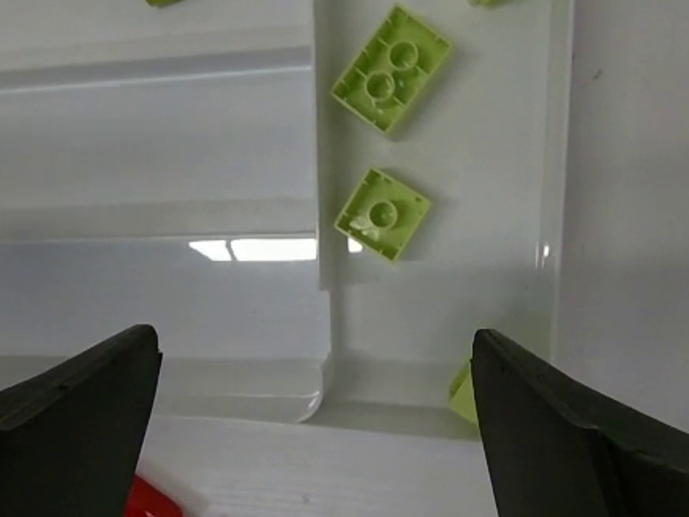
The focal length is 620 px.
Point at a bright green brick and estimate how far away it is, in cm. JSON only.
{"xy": [391, 73], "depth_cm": 26.9}
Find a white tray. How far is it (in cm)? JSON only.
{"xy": [60, 163], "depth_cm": 31.7}
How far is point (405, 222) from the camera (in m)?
0.274
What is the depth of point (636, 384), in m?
0.276
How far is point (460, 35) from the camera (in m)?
0.280
